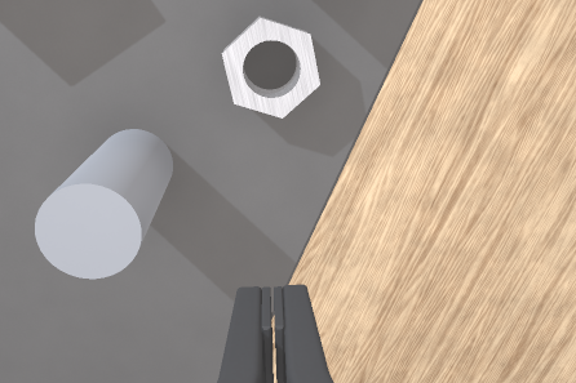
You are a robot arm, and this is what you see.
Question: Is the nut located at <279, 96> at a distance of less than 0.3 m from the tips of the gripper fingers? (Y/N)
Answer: Y.

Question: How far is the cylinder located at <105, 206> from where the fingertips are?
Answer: 3.0 in.

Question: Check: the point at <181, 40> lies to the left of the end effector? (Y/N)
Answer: Y.

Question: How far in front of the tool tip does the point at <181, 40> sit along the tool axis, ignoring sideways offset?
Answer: 4.9 in.

